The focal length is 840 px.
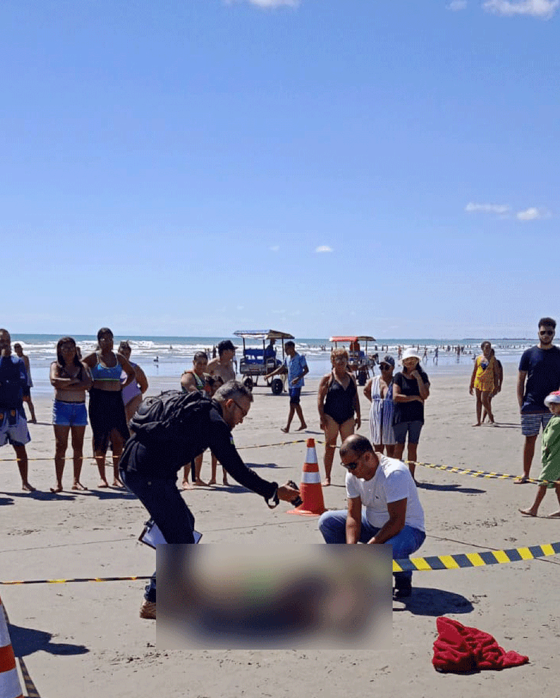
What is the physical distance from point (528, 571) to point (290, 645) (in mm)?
2623

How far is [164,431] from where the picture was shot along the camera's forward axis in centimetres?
501

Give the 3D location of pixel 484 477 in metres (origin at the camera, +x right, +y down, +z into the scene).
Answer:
(2.83, 1.77, 11.58)

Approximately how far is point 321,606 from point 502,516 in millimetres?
4618

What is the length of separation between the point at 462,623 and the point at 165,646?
194 centimetres

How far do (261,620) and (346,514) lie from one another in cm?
170

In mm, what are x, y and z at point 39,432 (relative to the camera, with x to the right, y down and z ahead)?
(-4984, 1744, 17325)

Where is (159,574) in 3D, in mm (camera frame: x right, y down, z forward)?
(-682, 1281, 4716)

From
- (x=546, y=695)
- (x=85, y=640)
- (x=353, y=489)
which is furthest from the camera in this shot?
(x=353, y=489)

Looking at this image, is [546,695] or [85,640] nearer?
[546,695]

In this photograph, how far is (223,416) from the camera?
5.22m

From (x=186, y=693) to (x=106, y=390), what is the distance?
658 centimetres

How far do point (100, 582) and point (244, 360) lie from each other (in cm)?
3011

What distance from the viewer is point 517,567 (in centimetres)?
673

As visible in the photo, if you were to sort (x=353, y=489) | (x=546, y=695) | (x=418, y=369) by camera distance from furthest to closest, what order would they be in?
(x=418, y=369), (x=353, y=489), (x=546, y=695)

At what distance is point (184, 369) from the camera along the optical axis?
52.6m

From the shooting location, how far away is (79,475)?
10607 mm

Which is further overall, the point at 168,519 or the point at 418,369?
the point at 418,369

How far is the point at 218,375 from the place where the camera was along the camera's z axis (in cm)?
1164

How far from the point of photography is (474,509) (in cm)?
923

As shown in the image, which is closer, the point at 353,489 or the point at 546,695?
the point at 546,695

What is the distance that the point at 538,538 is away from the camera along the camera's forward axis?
25.8 feet

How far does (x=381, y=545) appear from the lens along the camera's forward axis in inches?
200
